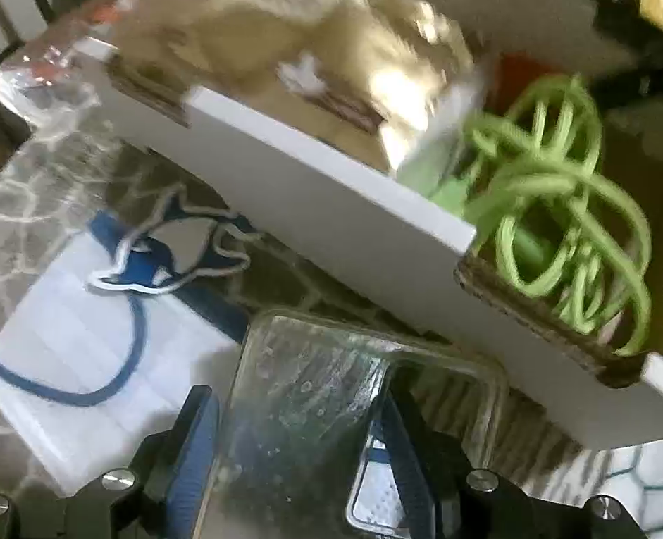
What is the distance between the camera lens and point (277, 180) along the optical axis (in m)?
0.130

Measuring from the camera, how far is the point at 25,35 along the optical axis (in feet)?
2.324

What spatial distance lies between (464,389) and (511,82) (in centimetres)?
15.0

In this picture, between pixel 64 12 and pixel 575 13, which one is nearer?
pixel 575 13

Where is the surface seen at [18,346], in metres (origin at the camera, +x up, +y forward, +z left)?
(-0.032, 0.150, 0.135)

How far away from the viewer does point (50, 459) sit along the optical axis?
13.1 centimetres

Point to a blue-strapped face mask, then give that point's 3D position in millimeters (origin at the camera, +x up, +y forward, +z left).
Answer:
(104, 342), at (-28, 153, 89)

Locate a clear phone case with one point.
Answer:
[316, 532]

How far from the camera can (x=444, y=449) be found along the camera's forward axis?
90mm

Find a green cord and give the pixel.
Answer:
[563, 194]

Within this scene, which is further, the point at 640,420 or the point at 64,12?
the point at 64,12

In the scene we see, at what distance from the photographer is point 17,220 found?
0.585 ft

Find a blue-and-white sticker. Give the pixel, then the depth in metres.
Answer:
[175,250], 0.172 metres

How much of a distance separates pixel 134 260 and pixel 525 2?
9.32 inches

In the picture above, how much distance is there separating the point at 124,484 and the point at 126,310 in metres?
0.102

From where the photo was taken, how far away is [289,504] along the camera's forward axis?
0.119 m

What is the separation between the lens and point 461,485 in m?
0.077

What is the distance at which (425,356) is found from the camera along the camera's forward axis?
13.5 cm

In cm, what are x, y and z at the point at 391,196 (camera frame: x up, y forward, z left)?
(1.8, 10.7, -1.5)

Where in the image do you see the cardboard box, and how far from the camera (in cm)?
(344, 201), 11.5 cm

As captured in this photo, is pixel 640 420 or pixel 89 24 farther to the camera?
pixel 89 24

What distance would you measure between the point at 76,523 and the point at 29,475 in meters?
0.109
